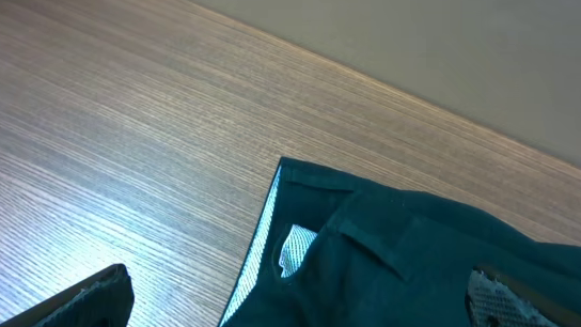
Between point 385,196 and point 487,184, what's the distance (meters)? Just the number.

0.112

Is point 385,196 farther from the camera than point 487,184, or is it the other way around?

point 487,184

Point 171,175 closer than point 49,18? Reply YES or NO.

YES

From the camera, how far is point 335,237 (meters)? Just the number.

0.238

